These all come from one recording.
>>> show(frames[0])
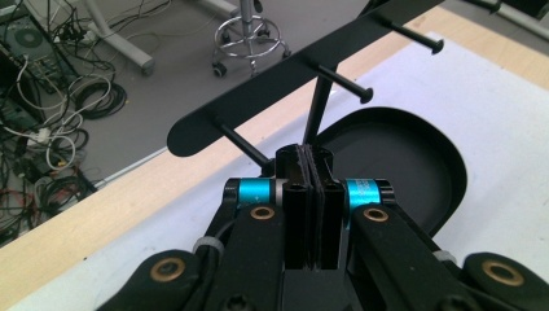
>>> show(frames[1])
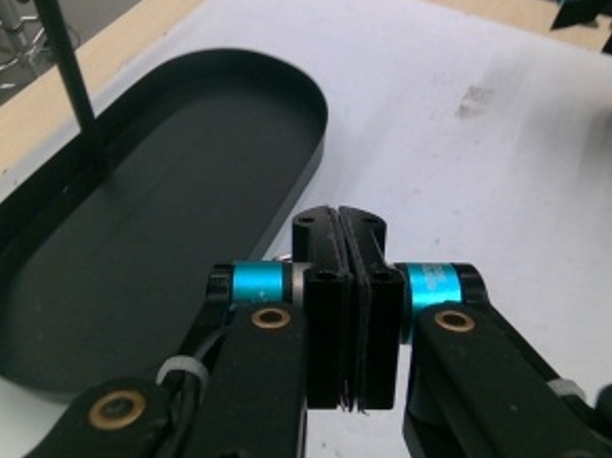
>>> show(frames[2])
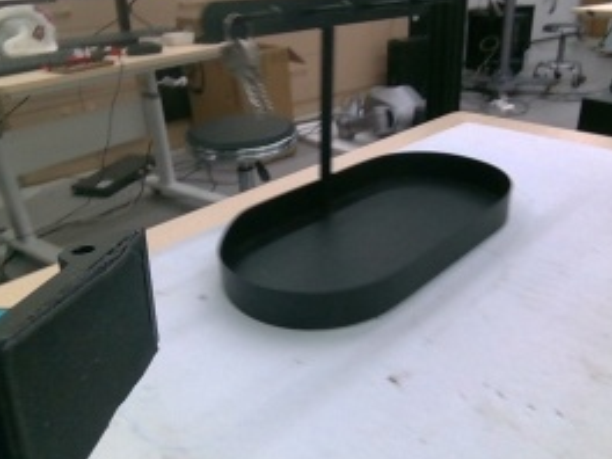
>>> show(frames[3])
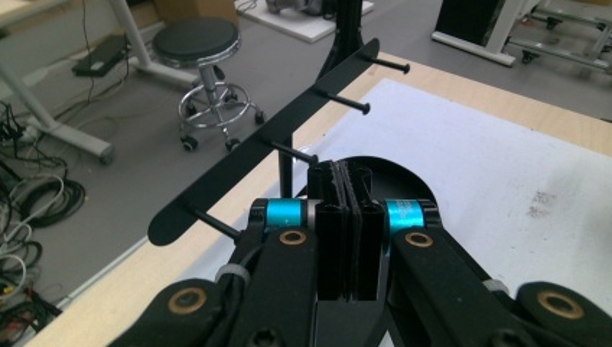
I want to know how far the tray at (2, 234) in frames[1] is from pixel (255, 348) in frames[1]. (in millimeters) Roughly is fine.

281 millimetres

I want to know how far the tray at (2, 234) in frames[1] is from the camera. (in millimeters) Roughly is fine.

278 millimetres

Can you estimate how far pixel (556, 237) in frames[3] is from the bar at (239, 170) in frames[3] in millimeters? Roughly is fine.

379 millimetres

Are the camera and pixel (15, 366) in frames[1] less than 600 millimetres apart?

yes

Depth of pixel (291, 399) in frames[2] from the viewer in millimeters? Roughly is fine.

275 millimetres

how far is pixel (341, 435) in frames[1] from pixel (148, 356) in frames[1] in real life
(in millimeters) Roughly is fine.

116 millimetres

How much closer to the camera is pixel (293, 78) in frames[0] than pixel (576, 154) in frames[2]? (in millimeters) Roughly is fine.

441 millimetres

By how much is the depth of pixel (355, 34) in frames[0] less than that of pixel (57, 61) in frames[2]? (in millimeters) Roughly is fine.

1231 millimetres

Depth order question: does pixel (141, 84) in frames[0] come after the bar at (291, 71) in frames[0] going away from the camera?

yes

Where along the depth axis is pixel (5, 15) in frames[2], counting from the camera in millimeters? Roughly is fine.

1602 millimetres

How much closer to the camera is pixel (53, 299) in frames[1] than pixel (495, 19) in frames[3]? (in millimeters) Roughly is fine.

1480 millimetres

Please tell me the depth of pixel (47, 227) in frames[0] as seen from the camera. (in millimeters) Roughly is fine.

317 millimetres

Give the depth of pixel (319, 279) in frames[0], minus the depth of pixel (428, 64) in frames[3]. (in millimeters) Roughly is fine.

-1573 millimetres

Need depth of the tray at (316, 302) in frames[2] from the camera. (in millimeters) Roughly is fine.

319 millimetres

